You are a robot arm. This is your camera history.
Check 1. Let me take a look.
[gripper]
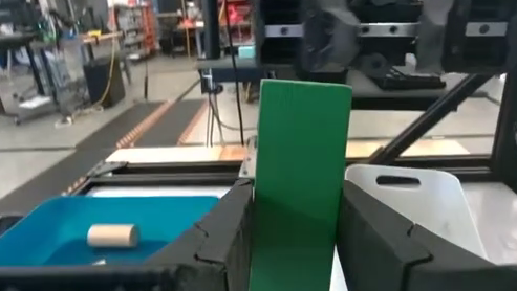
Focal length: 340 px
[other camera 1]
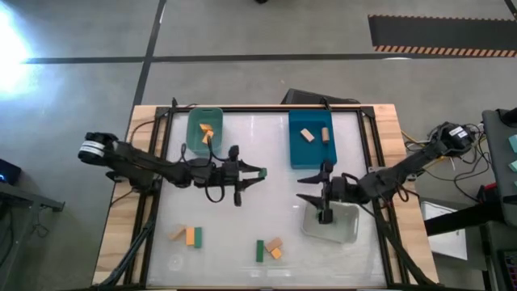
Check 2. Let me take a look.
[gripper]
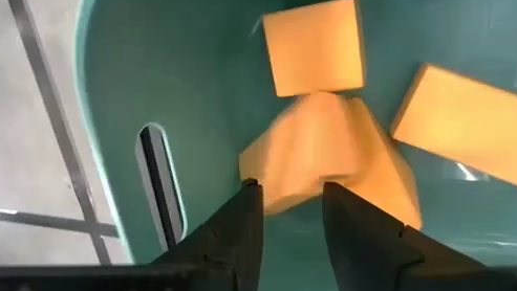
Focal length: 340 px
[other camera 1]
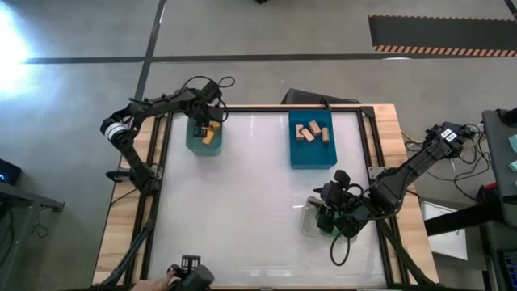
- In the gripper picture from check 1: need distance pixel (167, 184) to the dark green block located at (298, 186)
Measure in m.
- 0.552m
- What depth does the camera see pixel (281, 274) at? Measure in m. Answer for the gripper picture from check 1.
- 0.106m
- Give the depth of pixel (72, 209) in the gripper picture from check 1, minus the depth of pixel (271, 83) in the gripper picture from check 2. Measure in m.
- 0.326m
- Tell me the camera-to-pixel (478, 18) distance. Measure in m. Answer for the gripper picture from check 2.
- 0.127m
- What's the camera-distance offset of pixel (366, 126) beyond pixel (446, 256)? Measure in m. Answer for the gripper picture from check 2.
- 0.073m
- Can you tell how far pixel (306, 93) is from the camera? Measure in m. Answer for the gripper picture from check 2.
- 0.132m
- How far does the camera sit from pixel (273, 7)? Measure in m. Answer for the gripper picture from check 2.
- 0.142m
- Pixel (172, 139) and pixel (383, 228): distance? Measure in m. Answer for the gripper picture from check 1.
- 2.974m
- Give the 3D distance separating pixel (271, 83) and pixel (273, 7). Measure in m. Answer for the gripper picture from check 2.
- 0.032m
